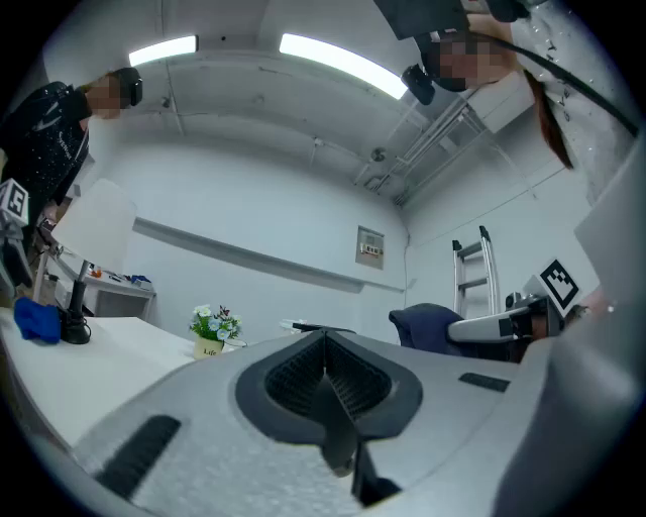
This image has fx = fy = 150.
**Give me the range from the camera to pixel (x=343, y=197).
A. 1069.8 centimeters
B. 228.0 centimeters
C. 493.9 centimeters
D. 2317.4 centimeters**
B. 228.0 centimeters

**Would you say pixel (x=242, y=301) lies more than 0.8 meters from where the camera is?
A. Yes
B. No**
A. Yes

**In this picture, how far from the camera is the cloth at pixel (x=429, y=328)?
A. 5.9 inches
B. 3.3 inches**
A. 5.9 inches

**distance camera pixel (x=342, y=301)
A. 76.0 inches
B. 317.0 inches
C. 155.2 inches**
A. 76.0 inches

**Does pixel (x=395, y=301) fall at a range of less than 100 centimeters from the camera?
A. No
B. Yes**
A. No

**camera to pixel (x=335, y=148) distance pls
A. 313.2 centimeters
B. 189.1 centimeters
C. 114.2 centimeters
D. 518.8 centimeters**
B. 189.1 centimeters

